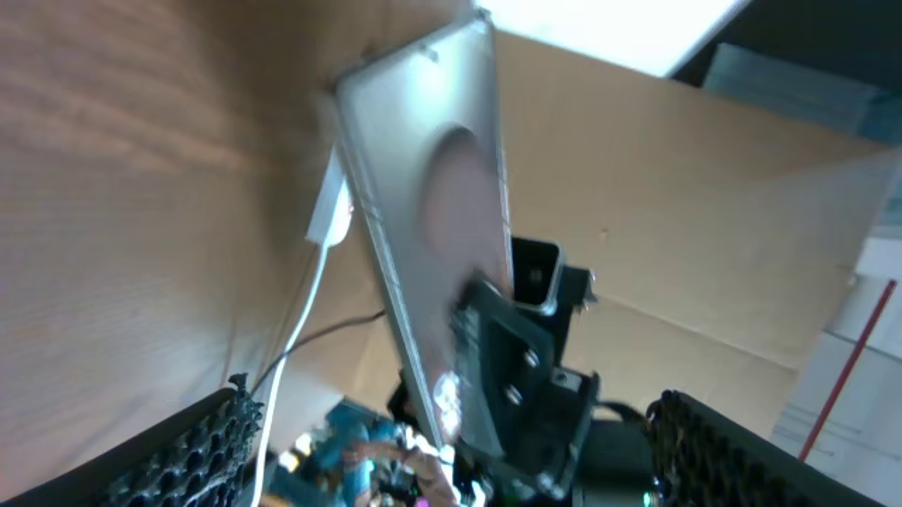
fingertip-to-white adapter @ (333, 210) lateral offset (inches; count right as positive): -5.3
forward distance from the jaw tips along the tool axis to the white adapter @ (333, 210) (inches): 15.9
